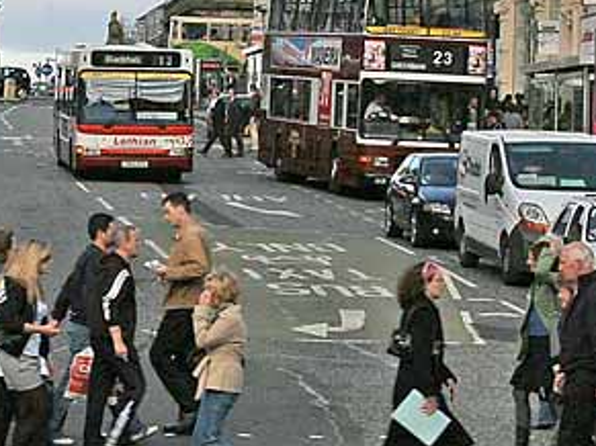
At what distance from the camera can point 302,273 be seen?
32.9 m

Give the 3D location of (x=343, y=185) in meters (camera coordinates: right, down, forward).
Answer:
(0.91, -0.76, 50.64)

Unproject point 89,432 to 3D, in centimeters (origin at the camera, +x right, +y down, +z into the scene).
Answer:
(-143, 144, 1733)

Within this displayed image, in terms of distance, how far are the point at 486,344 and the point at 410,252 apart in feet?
37.5

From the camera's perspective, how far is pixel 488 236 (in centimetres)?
3357

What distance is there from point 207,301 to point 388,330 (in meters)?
11.4

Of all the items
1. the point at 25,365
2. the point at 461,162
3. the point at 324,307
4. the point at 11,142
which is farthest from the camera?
the point at 11,142

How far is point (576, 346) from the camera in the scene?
1474 cm

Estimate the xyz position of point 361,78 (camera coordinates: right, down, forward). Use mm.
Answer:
(1225, -2786, 48622)

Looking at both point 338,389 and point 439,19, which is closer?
point 338,389

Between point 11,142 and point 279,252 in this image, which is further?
point 11,142

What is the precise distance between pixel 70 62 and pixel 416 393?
131 feet

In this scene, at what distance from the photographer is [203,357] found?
15.5 m

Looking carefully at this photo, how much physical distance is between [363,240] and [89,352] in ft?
70.6

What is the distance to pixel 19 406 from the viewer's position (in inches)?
627

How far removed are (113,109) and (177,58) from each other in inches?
65.6

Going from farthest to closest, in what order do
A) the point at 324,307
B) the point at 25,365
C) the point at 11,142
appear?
the point at 11,142, the point at 324,307, the point at 25,365

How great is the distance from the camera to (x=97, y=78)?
51.2 m

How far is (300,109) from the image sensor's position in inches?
2109

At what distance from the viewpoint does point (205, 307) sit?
1539 centimetres

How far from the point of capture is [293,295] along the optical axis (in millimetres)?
29965

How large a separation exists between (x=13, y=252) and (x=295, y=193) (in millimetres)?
34765

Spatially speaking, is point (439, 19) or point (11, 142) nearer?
point (439, 19)
